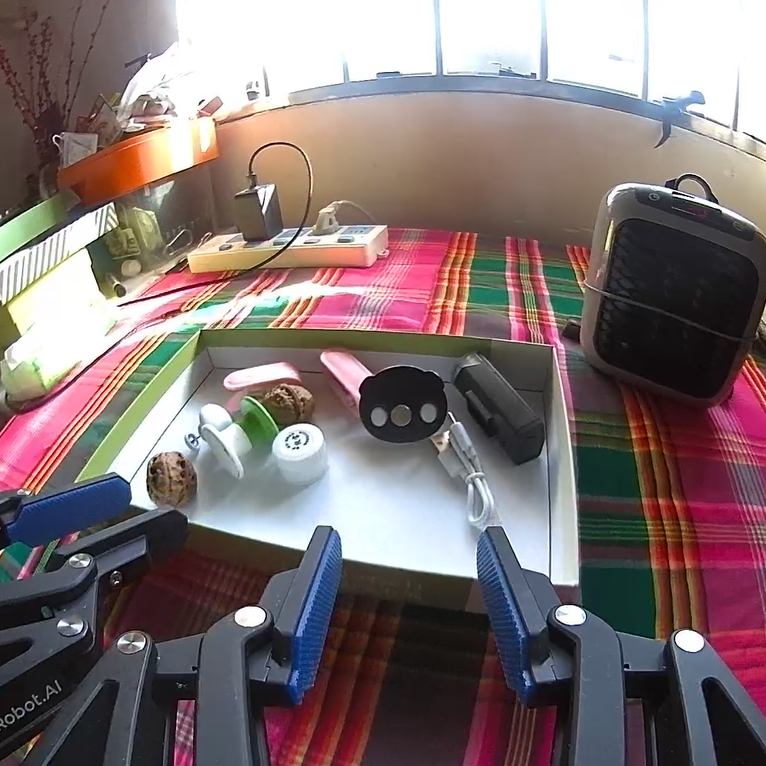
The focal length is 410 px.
**If I'm looking through this camera, how far away is the charger, in mm? Just the number.**
408

**Which is further off, the orange shelf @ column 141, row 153 or the grey heater?**
orange shelf

**Can I get the width of the black block, in mm? Just the number.**
26

**How far apart are the charger @ column 258, row 213 and the grey heater @ column 675, row 291 in real space, point to point, in mm? Just the number.**
431

**gripper aperture needed for the black disc, in mm? Just the number.**
47

**Using depth, how far is the white cap @ column 299, row 452 from the orange shelf, in mm? Just the number.**
524

**Estimate the distance that separates the black disc @ column 401, row 403 and the black block @ column 502, row 406. Measure in mm. Just the number.**
53

